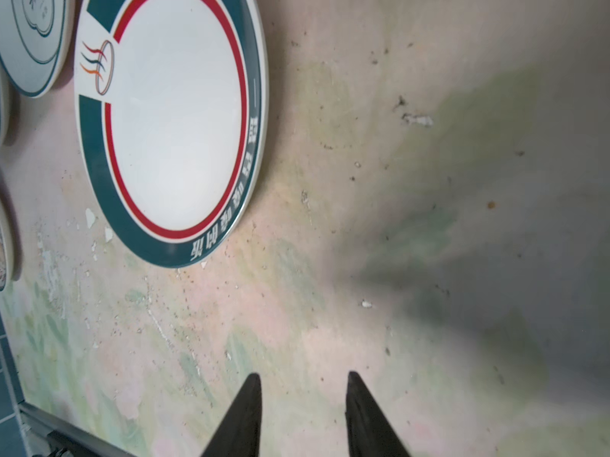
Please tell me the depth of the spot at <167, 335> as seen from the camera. Roughly 21.3 cm.
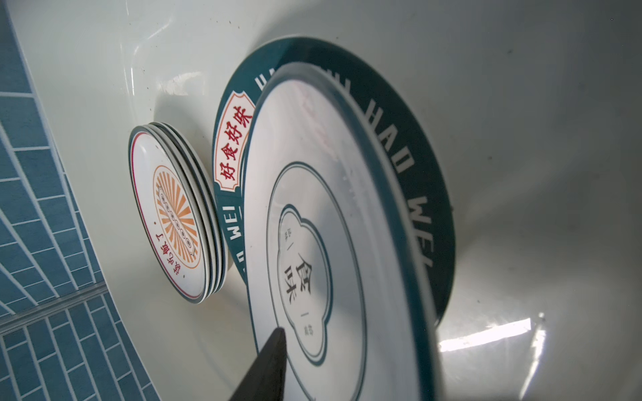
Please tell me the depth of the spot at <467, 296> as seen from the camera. Roughly 9.9 cm.
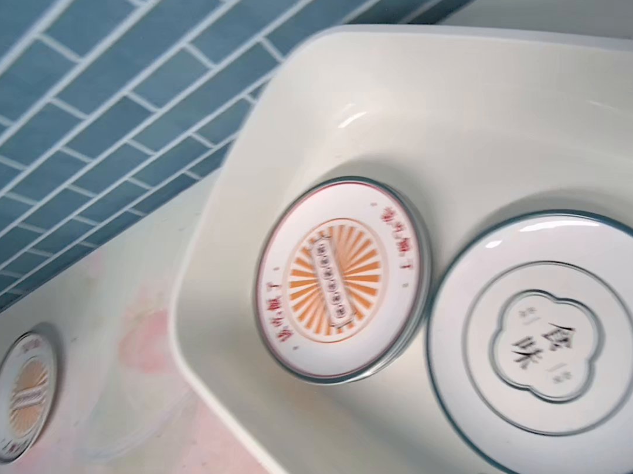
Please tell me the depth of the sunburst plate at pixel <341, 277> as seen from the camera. Roughly 36.8 cm.
